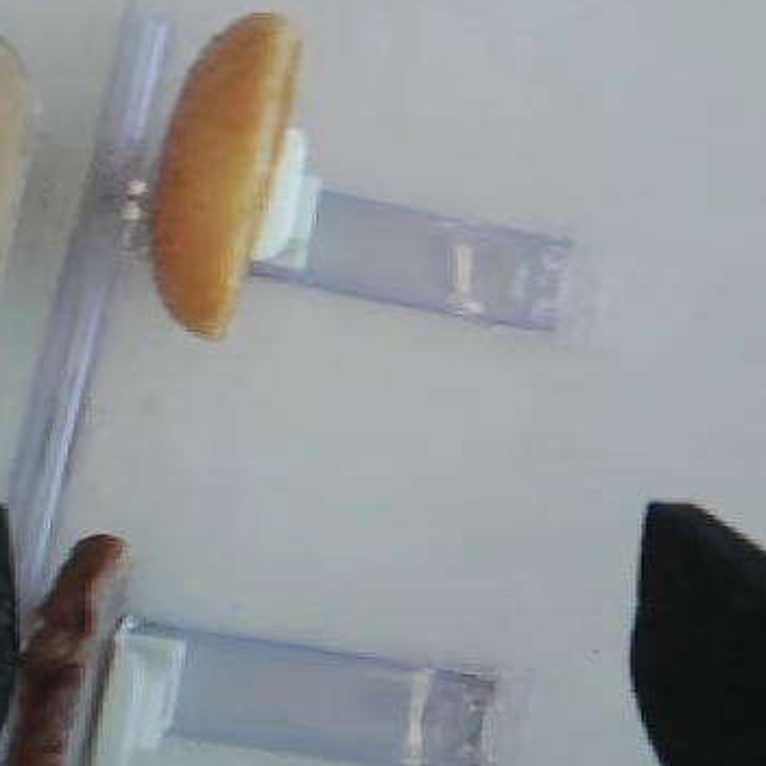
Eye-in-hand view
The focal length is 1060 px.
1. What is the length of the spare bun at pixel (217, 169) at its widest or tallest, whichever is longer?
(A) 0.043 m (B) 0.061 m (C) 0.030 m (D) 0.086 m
(D) 0.086 m
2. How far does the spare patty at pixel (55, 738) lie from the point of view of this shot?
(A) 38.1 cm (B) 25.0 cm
(B) 25.0 cm
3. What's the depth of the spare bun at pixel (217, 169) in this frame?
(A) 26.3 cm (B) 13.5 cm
(A) 26.3 cm
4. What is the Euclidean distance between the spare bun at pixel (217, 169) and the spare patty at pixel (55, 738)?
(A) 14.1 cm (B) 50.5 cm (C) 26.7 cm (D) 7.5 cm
(A) 14.1 cm
